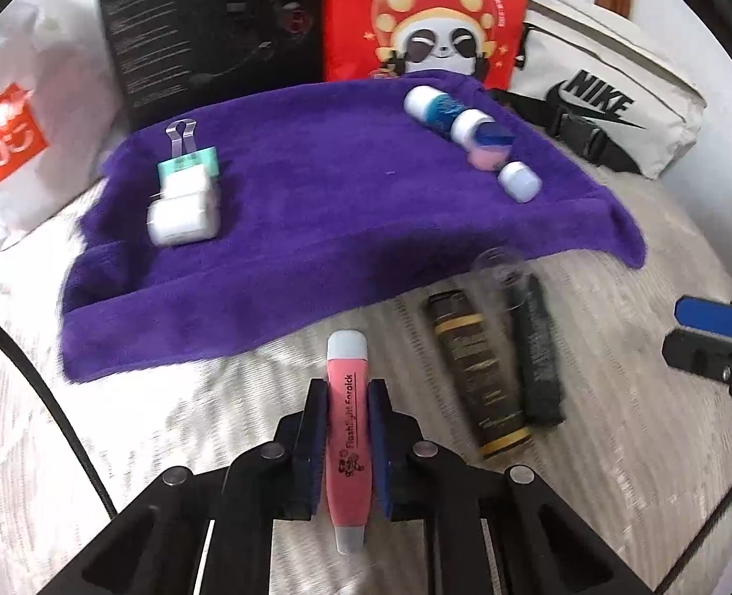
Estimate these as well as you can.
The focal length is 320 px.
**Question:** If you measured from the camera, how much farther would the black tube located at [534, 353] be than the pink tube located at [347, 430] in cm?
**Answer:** 2.1 centimeters more distance.

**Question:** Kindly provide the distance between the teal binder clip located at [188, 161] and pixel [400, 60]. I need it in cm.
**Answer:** Just about 22.7 centimeters.

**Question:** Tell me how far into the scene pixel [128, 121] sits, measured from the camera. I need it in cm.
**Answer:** About 21.8 centimeters from the camera.

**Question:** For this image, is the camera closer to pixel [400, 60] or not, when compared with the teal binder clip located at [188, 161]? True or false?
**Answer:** false

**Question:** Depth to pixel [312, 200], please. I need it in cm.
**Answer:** It's roughly 18.8 centimeters from the lens.

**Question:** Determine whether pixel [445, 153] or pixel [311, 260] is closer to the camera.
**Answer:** Pixel [311, 260] is nearer.

